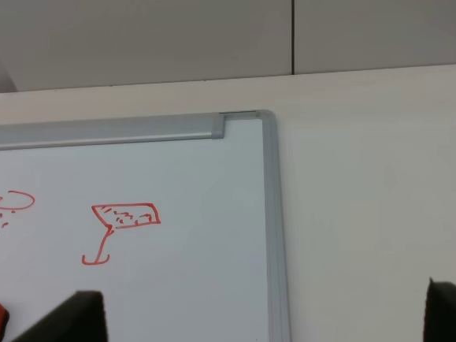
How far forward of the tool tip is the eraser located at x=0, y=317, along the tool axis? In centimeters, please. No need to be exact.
About 25 cm along the axis.
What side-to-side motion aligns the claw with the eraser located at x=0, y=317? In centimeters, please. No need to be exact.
21 cm left or so.
